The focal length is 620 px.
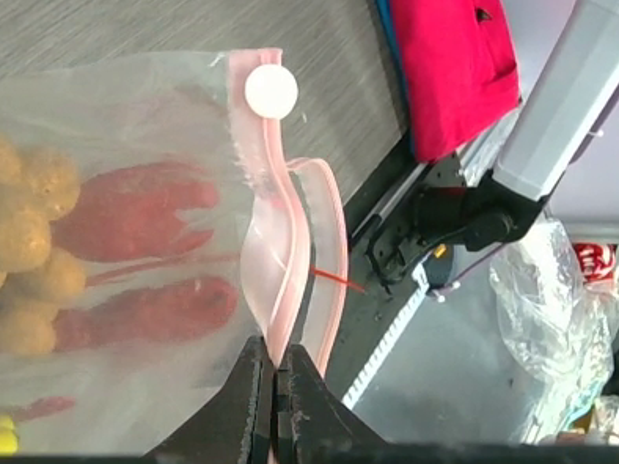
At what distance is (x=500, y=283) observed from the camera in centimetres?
82.7

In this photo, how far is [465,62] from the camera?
0.69 m

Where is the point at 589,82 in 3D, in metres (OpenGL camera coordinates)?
(0.209, 0.111, -0.474)

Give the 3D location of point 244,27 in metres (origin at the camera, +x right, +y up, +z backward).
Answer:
(-0.052, 0.162, -0.501)

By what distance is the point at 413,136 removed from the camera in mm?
677

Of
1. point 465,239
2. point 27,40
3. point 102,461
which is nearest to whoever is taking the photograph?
point 102,461

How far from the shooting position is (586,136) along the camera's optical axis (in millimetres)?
509

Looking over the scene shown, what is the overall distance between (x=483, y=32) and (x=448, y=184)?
182 millimetres

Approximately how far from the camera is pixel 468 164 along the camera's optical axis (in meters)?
0.78

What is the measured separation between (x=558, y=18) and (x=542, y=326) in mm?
405

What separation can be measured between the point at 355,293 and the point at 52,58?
0.35 m

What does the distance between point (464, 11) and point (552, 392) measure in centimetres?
60.3

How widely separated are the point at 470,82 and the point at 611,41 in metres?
0.27

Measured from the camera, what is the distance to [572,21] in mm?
459

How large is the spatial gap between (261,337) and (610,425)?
59.39 inches

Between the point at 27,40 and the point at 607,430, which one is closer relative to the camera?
the point at 27,40

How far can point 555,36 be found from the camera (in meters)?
0.82

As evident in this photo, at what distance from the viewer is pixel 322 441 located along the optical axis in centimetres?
8.5

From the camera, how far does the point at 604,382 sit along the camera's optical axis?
1116mm

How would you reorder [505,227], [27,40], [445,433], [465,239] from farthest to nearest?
[445,433], [465,239], [505,227], [27,40]

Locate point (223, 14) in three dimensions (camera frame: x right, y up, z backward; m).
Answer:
(-0.066, 0.167, -0.486)

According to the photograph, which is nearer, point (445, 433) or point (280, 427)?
point (280, 427)

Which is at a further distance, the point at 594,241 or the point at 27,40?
the point at 594,241
